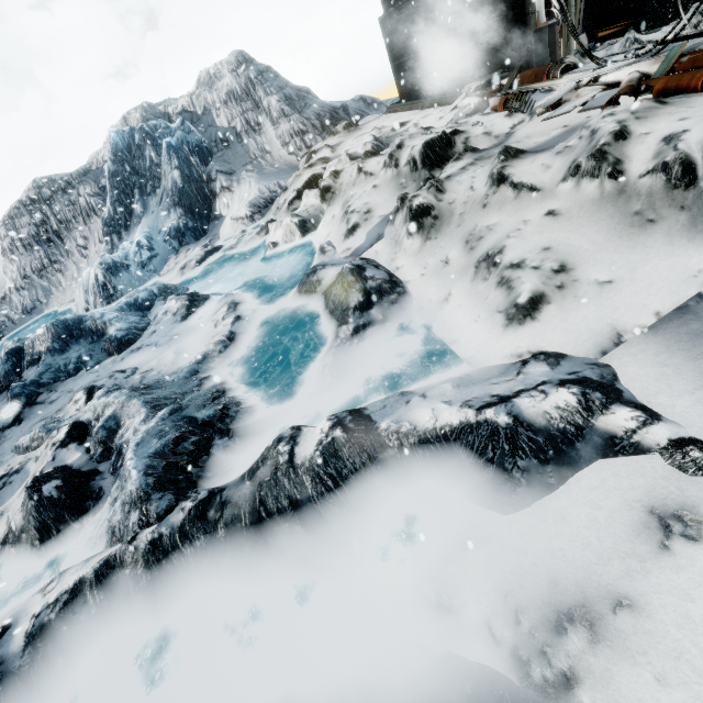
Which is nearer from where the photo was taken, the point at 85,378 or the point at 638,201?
the point at 638,201

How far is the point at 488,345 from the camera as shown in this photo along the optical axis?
3.91 meters

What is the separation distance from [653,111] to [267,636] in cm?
656

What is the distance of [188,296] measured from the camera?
8812 mm

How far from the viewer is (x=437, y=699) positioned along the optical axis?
213cm

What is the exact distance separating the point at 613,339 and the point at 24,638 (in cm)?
627

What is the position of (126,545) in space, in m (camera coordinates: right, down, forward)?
(-2.34, 2.02, 3.66)

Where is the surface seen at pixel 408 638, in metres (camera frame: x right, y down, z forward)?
(0.40, 2.04, 2.49)

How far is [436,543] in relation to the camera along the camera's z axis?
285cm

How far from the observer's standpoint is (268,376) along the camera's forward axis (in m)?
5.79

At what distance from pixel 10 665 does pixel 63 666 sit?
1.71ft

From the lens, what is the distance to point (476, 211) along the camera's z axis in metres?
5.18

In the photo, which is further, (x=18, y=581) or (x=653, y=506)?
(x=18, y=581)

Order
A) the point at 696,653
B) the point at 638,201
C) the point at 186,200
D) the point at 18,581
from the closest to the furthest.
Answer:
the point at 696,653 → the point at 638,201 → the point at 18,581 → the point at 186,200

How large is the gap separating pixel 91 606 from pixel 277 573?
2029mm

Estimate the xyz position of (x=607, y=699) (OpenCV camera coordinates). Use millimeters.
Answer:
(1297, 1758, 1777)

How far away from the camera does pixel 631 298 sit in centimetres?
330

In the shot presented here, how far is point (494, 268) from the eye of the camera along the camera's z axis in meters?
4.28

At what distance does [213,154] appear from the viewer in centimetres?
1683

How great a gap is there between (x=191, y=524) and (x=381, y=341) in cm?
310

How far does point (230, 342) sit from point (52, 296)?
17.8 m

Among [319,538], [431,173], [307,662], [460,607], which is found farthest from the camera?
[431,173]

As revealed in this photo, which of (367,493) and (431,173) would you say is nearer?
(367,493)
